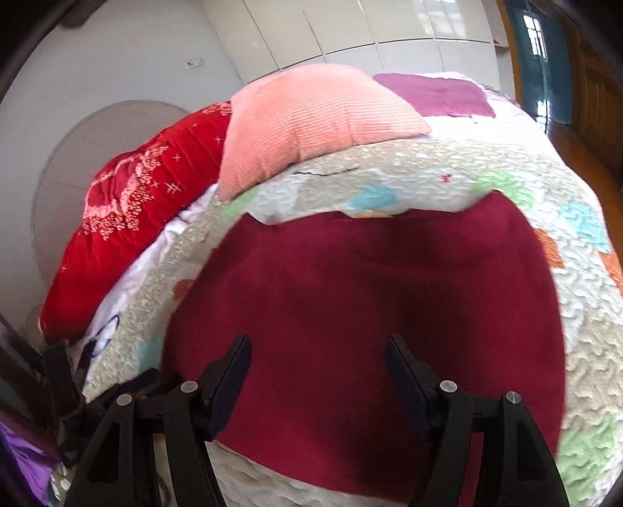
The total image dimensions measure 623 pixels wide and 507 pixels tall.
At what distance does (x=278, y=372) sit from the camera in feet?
0.571

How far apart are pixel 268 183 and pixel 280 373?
345 millimetres

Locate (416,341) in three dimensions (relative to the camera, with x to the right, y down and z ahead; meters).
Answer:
(0.070, 0.043, 0.149)

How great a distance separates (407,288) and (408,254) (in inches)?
1.42

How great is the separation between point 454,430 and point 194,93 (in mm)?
2142

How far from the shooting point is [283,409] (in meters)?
0.158

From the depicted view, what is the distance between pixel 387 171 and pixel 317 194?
0.109m

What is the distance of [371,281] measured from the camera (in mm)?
192

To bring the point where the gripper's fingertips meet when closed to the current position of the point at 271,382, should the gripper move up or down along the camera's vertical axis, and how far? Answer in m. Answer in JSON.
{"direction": "down", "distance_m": 0.044}

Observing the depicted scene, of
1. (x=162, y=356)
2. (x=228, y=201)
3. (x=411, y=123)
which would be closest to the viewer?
(x=162, y=356)

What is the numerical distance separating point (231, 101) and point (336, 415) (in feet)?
2.453

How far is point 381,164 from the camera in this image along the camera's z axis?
0.333 metres

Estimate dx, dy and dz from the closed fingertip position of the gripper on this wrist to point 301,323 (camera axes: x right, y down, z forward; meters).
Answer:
(-0.010, 0.000, 0.063)

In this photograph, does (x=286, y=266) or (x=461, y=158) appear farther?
(x=461, y=158)

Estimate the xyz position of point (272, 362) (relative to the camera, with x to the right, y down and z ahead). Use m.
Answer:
(-0.032, 0.066, 0.181)

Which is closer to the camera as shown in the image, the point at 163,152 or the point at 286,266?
the point at 286,266

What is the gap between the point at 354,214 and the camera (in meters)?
0.287

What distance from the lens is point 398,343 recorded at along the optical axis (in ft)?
0.323

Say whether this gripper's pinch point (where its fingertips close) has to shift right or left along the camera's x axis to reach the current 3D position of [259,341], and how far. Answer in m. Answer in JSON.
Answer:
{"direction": "left", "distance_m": 0.045}

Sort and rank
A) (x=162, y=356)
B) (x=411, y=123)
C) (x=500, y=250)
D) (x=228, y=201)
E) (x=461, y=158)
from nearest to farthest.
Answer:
(x=500, y=250) < (x=162, y=356) < (x=461, y=158) < (x=411, y=123) < (x=228, y=201)

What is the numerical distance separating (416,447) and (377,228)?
0.619 feet

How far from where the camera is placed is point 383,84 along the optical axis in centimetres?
54.1

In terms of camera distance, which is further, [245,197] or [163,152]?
[163,152]

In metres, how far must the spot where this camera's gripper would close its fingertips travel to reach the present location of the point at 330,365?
0.045

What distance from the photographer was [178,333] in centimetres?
22.5

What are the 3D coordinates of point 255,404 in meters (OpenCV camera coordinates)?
(-0.045, 0.099, 0.168)

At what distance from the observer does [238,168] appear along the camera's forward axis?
389 millimetres
